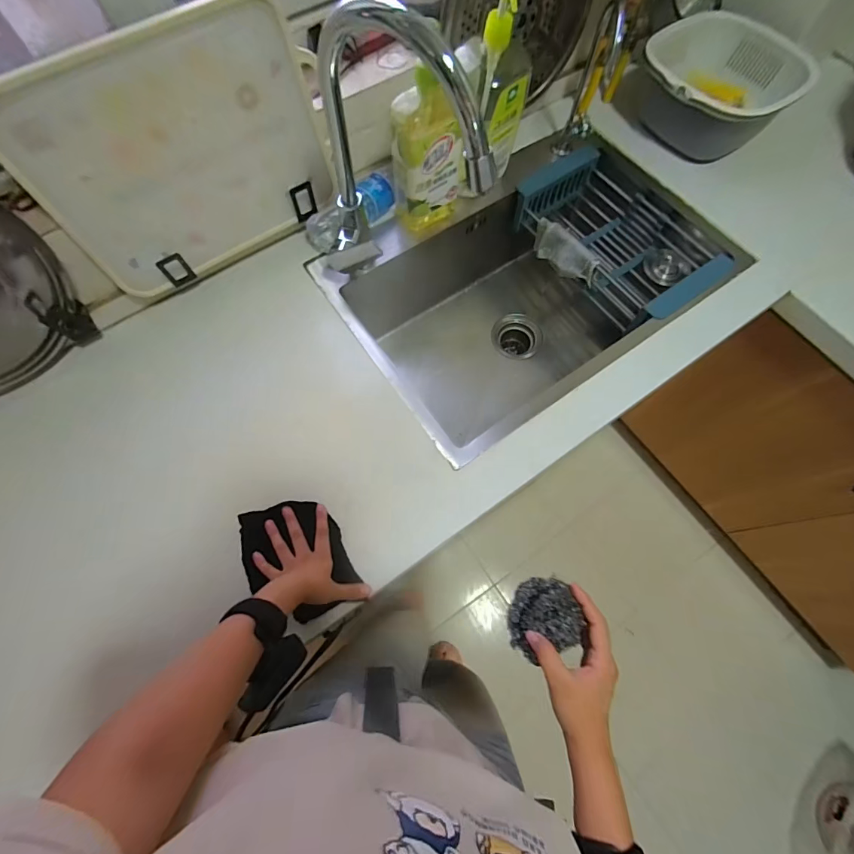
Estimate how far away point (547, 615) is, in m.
0.393
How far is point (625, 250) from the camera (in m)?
0.720
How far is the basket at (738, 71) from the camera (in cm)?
74.2
